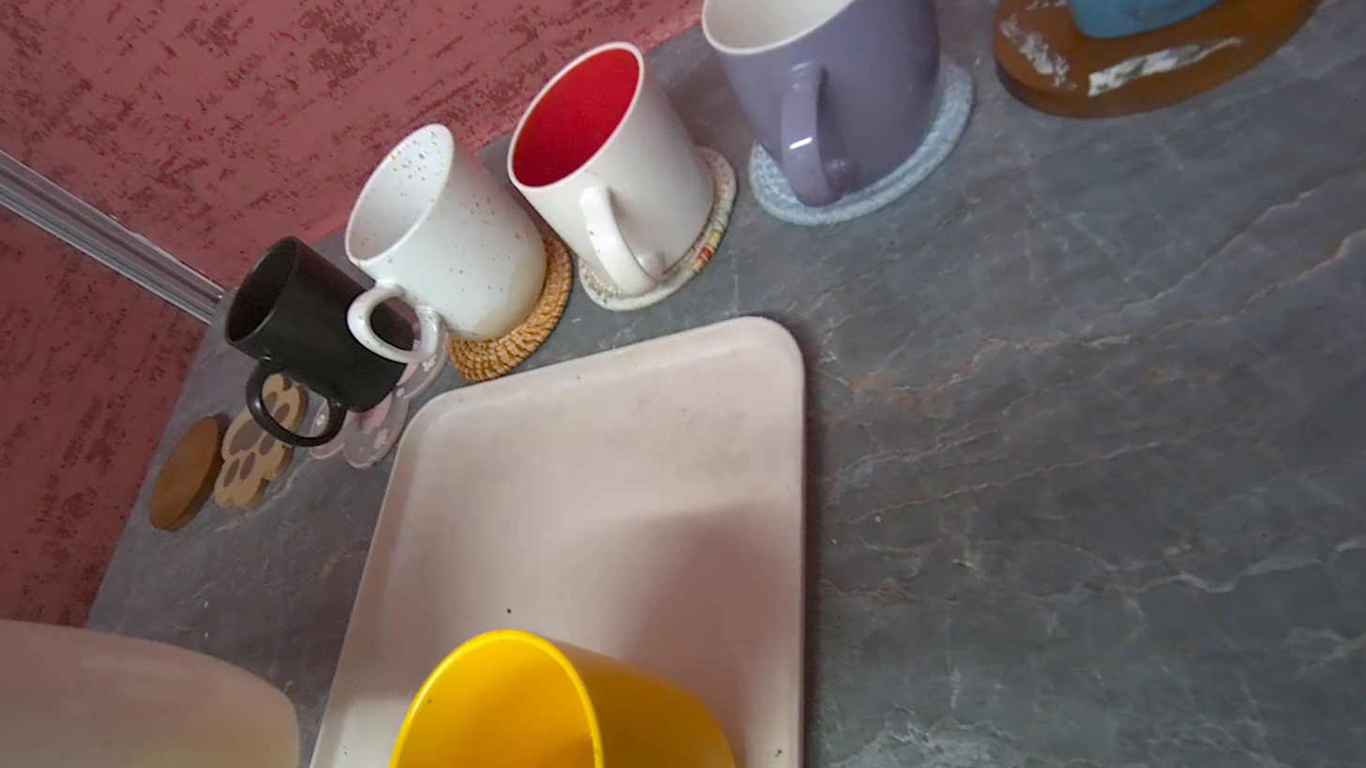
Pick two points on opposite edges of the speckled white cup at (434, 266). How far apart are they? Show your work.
Physical span ≈ 11.8 cm
Edges: (361, 191), (500, 335)
Span in pixels = √((500 − 361)² + (335 − 191)²) = 200 px
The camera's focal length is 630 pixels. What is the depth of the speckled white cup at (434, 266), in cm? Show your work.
Depth = focal length × physical span / span in pixels = 630 × 11.8 / 200 = 37.2 cm
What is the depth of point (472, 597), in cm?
34.5
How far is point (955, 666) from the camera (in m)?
0.213
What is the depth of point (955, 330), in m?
0.257
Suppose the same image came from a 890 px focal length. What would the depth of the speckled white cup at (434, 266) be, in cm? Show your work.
Depth = focal length × physical span / span in pixels = 890 × 11.8 / 200 = 52.5 cm
